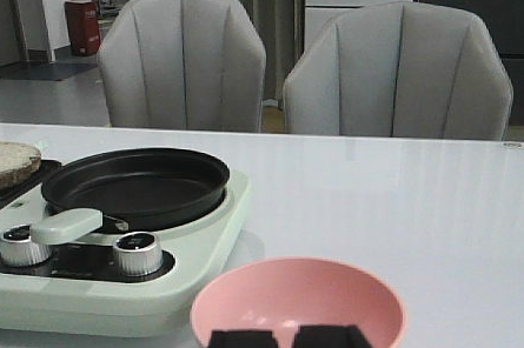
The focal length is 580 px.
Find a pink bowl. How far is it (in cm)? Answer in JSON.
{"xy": [279, 295], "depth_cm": 41.2}
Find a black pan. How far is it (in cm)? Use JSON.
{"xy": [146, 187], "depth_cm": 56.0}
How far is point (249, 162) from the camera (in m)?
0.79
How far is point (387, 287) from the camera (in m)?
0.38
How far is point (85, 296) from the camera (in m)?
0.38
